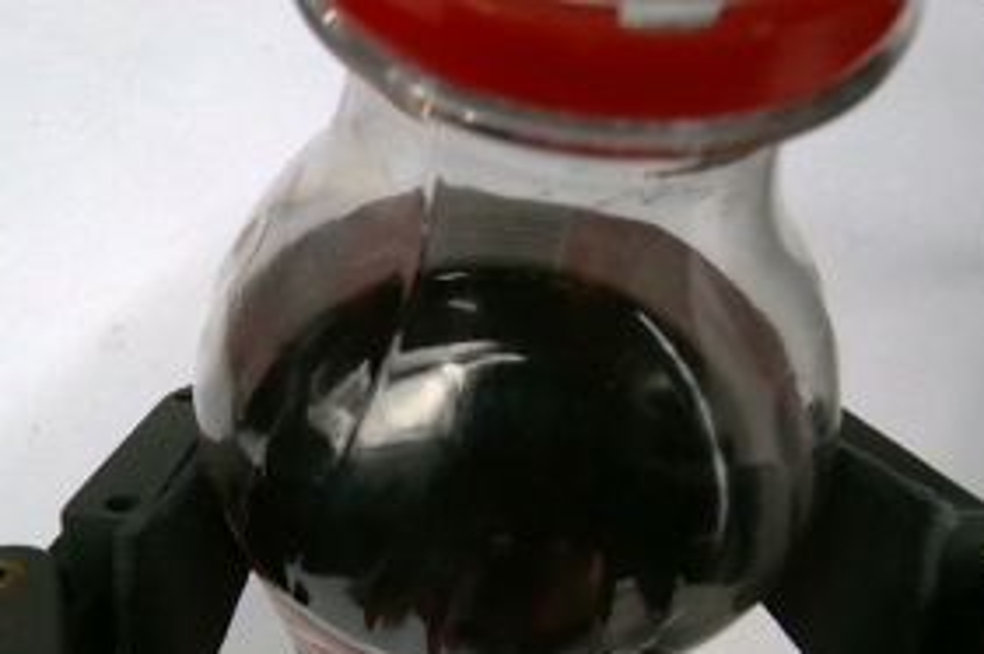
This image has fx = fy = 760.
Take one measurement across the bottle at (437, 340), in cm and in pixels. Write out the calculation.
True size ≈ 6.8 cm
Opposite edges: (215, 298), (834, 417)
Apparent size = √((834 - 215)² + (417 - 298)²) = 630 px
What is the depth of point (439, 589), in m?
0.07
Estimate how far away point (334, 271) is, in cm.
7.0
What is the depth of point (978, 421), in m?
0.25
